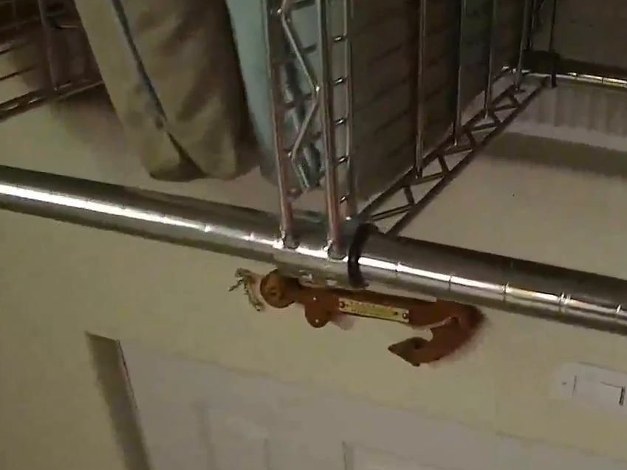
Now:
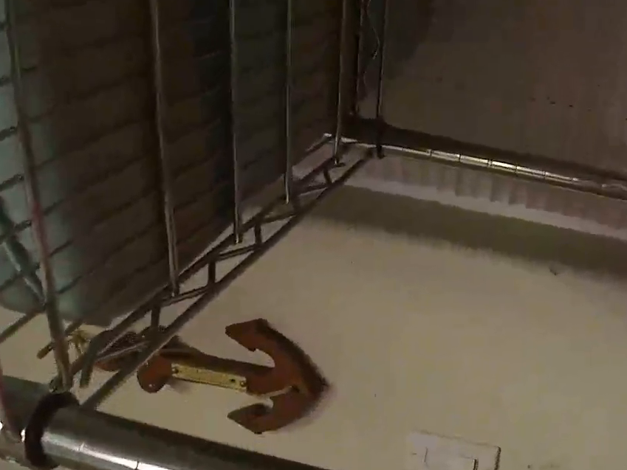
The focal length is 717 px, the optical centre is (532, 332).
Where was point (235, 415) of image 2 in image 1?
[395, 348]
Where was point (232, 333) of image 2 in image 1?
hidden
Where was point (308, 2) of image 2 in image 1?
out of view
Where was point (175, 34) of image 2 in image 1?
out of view
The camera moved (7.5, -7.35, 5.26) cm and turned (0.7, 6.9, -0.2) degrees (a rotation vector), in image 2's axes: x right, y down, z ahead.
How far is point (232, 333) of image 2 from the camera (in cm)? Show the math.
Match in image 1: hidden, so can't triangulate
Estimated depth ≈ 84.0 cm
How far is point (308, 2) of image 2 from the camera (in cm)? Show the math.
Match in image 1: out of view, so can't triangulate
Estimated depth ≈ 48.1 cm
